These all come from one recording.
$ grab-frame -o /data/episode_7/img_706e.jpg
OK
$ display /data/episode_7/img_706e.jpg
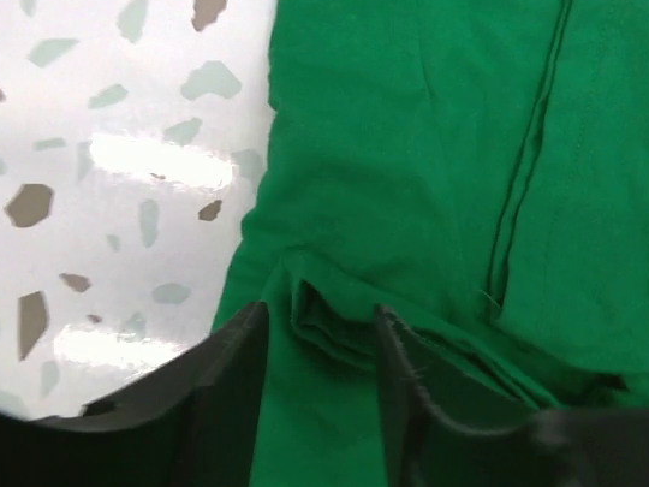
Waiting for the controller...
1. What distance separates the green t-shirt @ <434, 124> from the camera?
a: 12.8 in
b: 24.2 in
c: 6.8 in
c
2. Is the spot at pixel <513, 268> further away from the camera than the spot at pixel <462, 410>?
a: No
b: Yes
b
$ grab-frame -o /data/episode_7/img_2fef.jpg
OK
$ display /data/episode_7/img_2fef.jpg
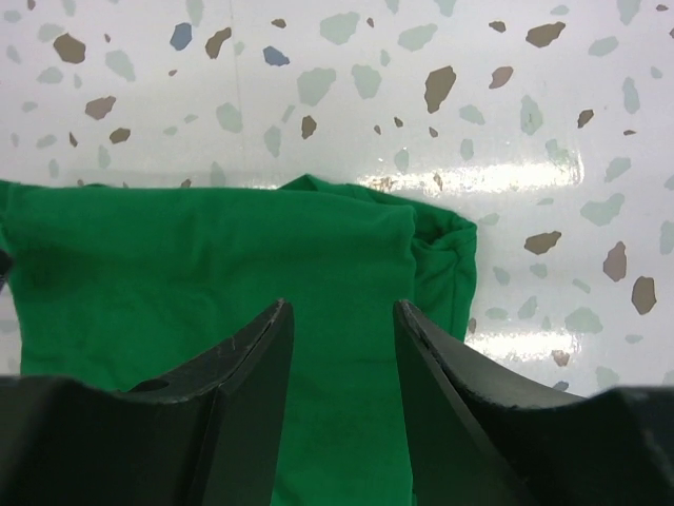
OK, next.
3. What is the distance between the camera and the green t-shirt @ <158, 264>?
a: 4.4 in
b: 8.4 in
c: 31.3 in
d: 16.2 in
b
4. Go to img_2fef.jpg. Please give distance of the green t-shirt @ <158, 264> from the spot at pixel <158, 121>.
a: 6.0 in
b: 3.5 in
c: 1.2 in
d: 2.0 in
b
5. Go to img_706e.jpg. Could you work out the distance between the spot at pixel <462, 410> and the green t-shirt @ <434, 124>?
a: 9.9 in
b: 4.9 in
b
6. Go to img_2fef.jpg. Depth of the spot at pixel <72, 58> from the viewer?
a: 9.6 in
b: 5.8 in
a
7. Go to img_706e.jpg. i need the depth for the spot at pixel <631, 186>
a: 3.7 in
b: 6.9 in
b
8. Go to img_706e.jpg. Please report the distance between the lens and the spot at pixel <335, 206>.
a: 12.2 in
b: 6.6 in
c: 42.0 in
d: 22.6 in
b
